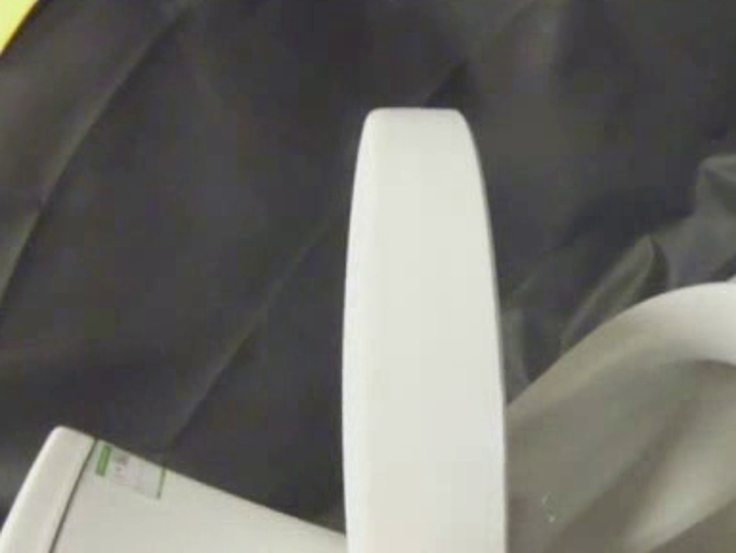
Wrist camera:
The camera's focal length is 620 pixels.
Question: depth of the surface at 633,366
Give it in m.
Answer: Its depth is about 0.397 m.

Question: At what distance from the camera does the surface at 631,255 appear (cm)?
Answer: Estimated at 106.3 cm.

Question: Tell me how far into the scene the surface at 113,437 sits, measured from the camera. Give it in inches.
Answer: It's about 41.7 in away.

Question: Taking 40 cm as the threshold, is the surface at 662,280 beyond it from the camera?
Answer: Yes.

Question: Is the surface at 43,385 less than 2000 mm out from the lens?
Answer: Yes.

